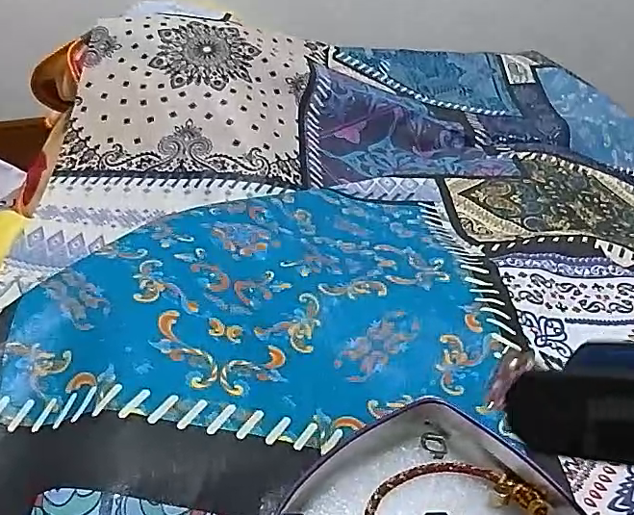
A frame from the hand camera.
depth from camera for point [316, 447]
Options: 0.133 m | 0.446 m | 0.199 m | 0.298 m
0.199 m
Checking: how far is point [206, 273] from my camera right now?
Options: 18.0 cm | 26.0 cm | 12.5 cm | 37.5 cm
26.0 cm
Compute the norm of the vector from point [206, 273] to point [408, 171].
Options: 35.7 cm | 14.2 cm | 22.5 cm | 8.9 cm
35.7 cm
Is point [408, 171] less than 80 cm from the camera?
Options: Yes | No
Yes
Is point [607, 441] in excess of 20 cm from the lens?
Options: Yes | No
No
